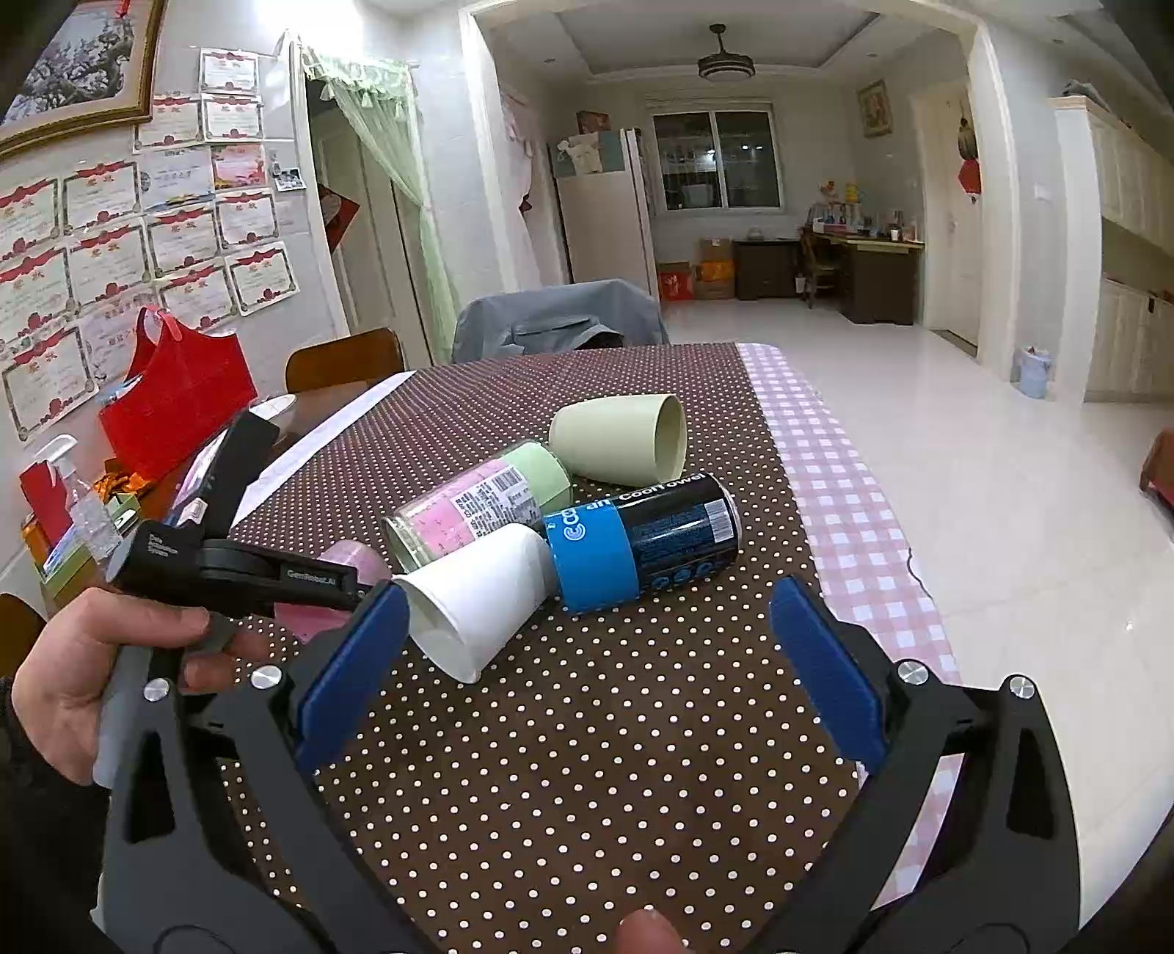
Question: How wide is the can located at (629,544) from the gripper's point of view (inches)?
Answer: The can located at (629,544): about 2.4 inches.

